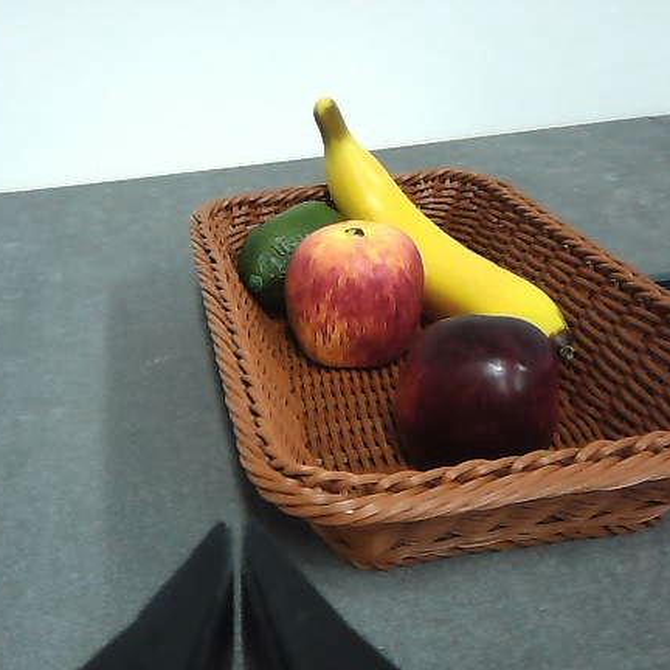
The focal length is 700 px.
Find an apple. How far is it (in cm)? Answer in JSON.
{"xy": [354, 292], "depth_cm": 32.7}
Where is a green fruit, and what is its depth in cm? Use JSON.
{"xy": [279, 247], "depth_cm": 38.7}
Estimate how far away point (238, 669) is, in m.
0.236
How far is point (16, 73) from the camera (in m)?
0.634
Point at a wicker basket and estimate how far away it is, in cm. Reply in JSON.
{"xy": [273, 410], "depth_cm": 26.8}
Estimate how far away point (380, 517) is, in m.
0.210
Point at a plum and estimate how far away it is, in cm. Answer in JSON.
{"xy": [475, 385], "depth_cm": 26.1}
